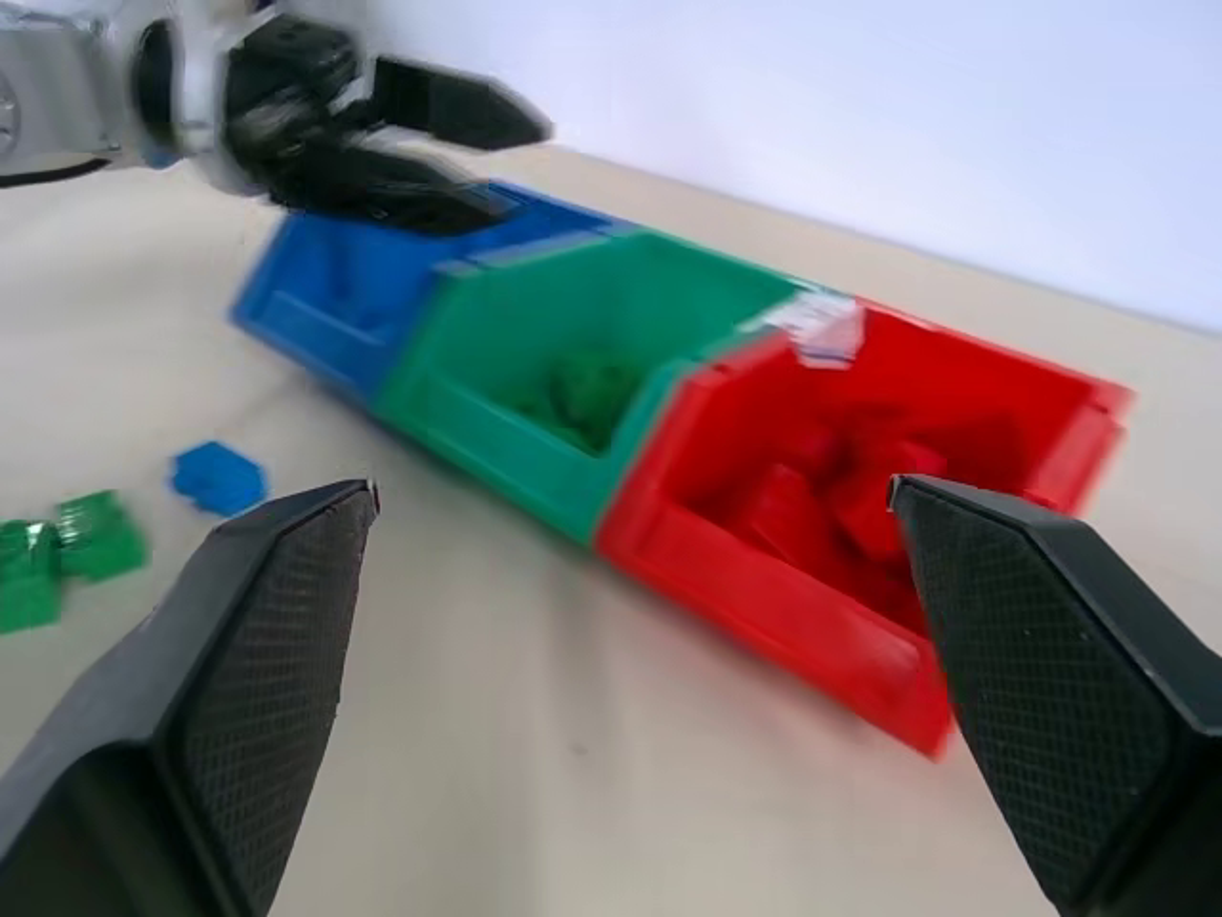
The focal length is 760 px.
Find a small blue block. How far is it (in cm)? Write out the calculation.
Position in the image: (218, 478)
Endpoints: (202, 508), (234, 453)
Size in the image = √((234 − 202)² + (508 − 453)²) = 64 px
True size ≈ 2.3 cm
Distance from the camera = focal length × true size ÷ size in the image = 760 × 2.3 ÷ 64 = 27.3 cm
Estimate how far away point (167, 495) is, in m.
0.293
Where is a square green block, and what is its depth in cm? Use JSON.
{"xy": [100, 535], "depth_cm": 25.2}
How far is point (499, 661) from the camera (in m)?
0.236
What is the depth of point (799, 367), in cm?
29.9
